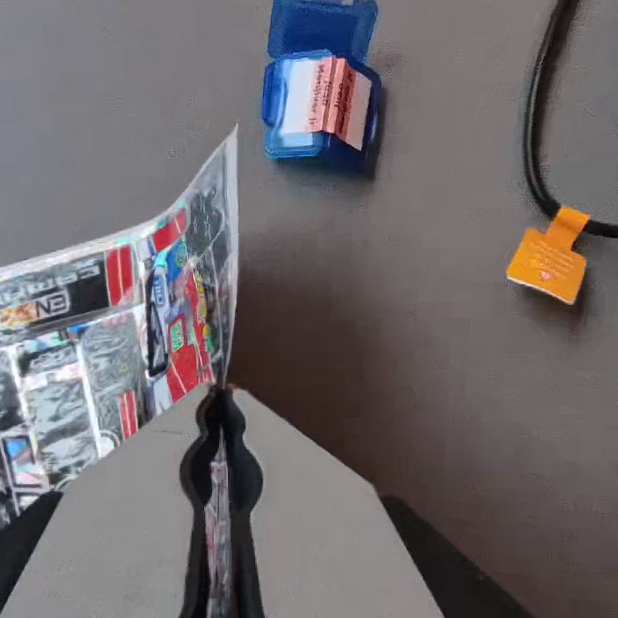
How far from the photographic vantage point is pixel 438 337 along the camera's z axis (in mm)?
234

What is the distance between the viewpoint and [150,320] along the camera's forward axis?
0.195 metres

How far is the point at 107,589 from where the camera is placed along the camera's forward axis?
0.217 feet

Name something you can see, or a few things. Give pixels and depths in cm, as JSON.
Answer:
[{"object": "shiny sticker sheet", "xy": [7, 391], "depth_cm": 19.5}, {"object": "small blue case", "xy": [320, 80], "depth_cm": 22.4}, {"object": "orange tag", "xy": [548, 263], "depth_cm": 23.5}]

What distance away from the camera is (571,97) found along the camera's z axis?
26.0cm

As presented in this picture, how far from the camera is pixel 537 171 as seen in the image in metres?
0.248

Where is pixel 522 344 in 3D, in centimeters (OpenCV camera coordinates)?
(8.3, 1.9, 24.1)

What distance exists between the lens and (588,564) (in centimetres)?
23.1

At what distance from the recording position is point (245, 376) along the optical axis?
215 mm

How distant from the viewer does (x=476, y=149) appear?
249mm
